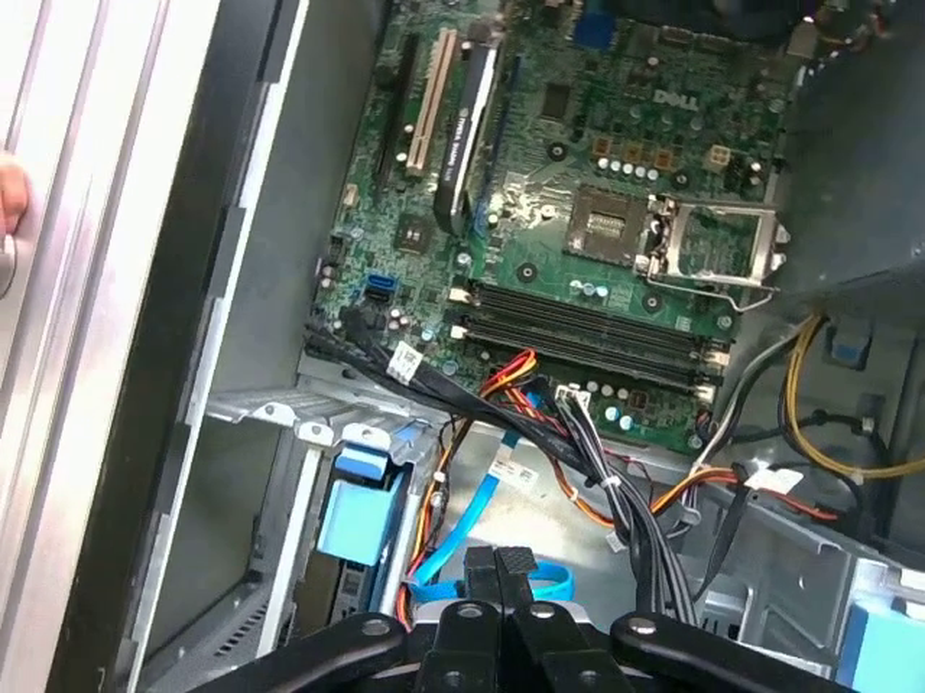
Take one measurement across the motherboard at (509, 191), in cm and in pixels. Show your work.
Physical size ≈ 24.9 cm
Endpoints: (354, 150), (777, 263)
Size in the image = √((777 - 354)² + (263 - 150)²) = 438 px
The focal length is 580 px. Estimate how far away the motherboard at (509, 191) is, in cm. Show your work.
Distance from the camera = focal length × physical size / size in the image = 580 × 24.9 / 438 = 33.0 cm
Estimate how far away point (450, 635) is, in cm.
10.5
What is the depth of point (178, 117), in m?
0.37
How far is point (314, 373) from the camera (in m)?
0.35
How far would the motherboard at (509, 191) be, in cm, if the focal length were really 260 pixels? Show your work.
Distance from the camera = focal length × physical size / size in the image = 260 × 24.9 / 438 = 14.8 cm
